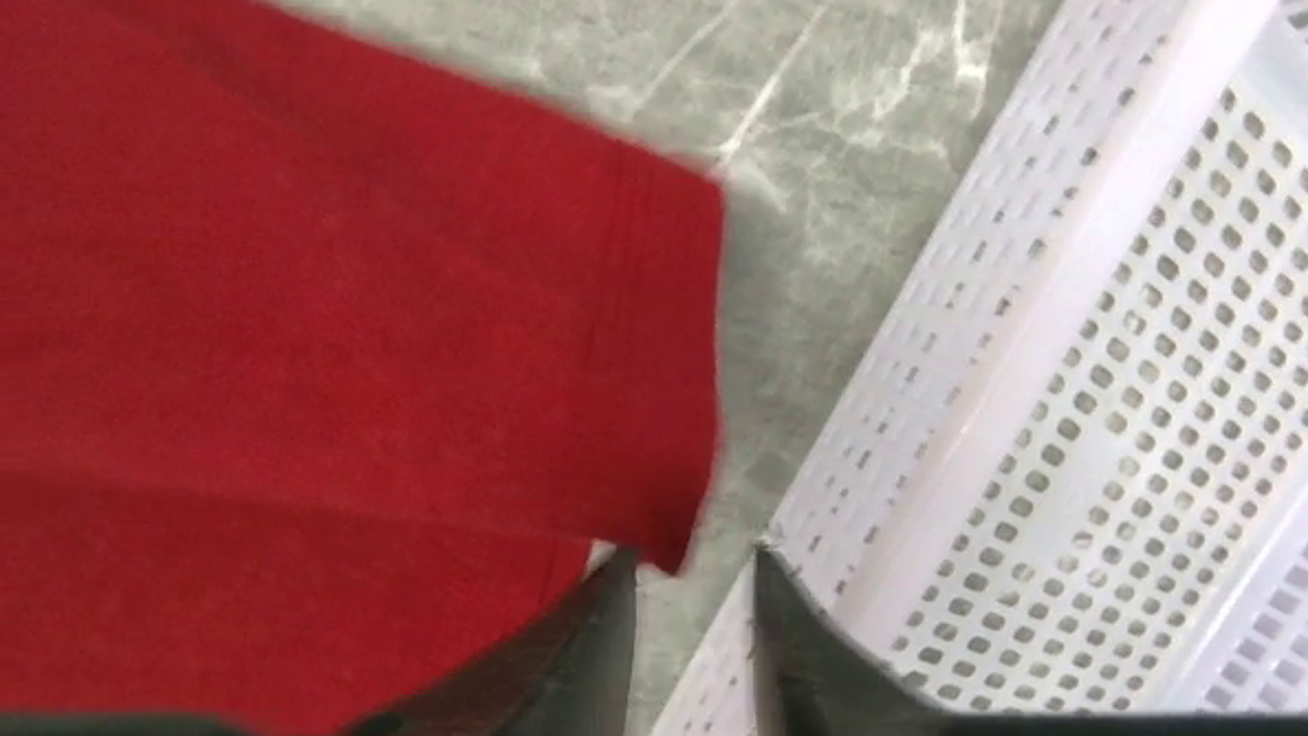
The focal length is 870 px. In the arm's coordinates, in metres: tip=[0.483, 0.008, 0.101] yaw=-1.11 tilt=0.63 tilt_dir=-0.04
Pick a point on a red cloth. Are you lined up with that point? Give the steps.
Red cloth: pixel (360, 322)
Spot straight below the gripper: (609, 449)
Offset right in the picture: about -0.053 m
Offset up in the picture: about 0.033 m
Picture right, in the arm's axes = (cos(yaw), sin(yaw)) = (cos(-1.11), sin(-1.11)) = (0.445, -0.896)
Picture up, in the arm's axes = (-sin(yaw), cos(yaw)) = (0.896, 0.445)
Move = offset right * picture right + offset up * picture up = -0.053 * (0.445, -0.896) + 0.033 * (0.896, 0.445) = (0.006, 0.062) m
New position = tip + move = (0.483, 0.008) + (0.006, 0.062) = (0.489, 0.070) m
Length of the move = sqrt(0.006^2 + 0.062^2) = 0.062 m
Lined up (within 0.02 m)? 0.062 >= 0.02, so no
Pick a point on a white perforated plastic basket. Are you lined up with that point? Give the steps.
White perforated plastic basket: pixel (1104, 481)
Spot straight below the gripper: (609, 449)
Offset right in the picture: about 0.170 m
Offset up in the picture: about -0.035 m
Picture right, in the arm's axes = (cos(yaw), sin(yaw)) = (cos(-1.11), sin(-1.11)) = (0.445, -0.896)
Picture up, in the arm's axes = (-sin(yaw), cos(yaw)) = (0.896, 0.445)
Move = offset right * picture right + offset up * picture up = 0.170 * (0.445, -0.896) + (-0.035) * (0.896, 0.445) = (0.044, -0.168) m
New position = tip + move = (0.483, 0.008) + (0.044, -0.168) = (0.527, -0.160) m
Length of the move = sqrt(0.044^2 + (-0.168)^2) = 0.174 m
Lined up (within 0.02 m)? 0.174 >= 0.02, so no
